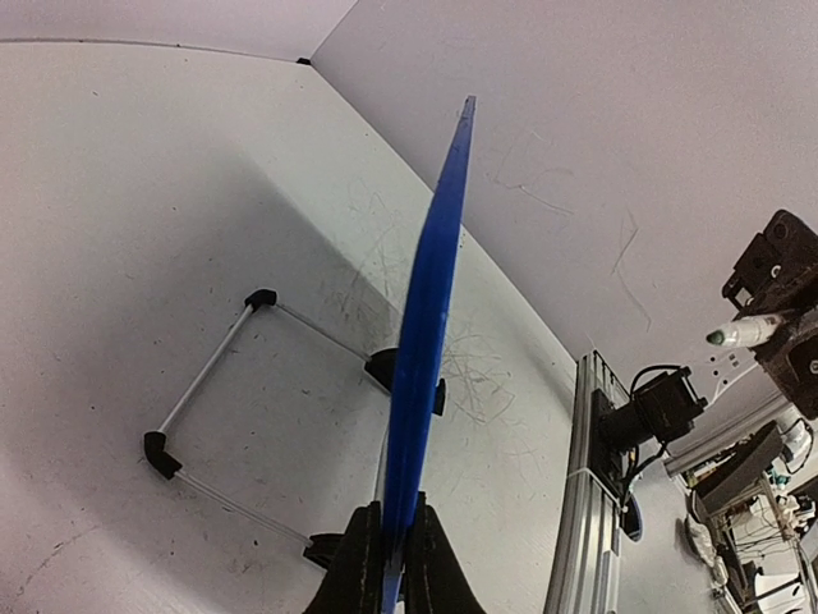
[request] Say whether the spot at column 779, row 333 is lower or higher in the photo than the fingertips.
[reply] Higher.
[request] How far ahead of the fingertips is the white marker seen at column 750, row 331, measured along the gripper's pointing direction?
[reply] 1.2 inches.
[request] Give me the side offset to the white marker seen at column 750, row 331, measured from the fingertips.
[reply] Right 4.5 inches.
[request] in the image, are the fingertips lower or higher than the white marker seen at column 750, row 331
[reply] Lower.
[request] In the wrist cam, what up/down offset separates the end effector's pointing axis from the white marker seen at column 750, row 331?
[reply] Up 1.2 inches.
